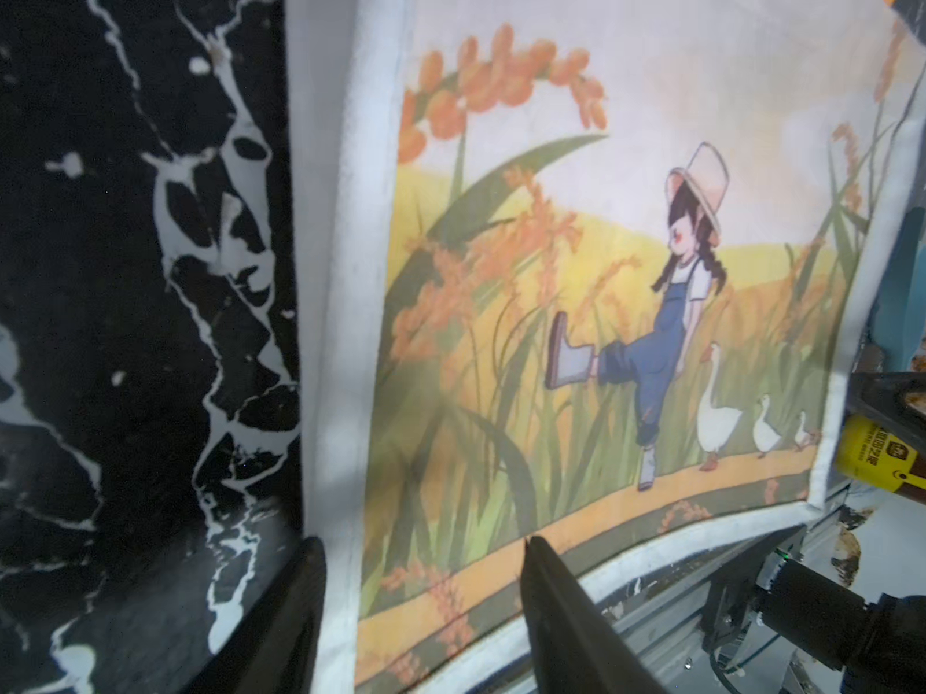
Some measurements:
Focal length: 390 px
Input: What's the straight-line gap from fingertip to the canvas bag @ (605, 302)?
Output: 3.8 in
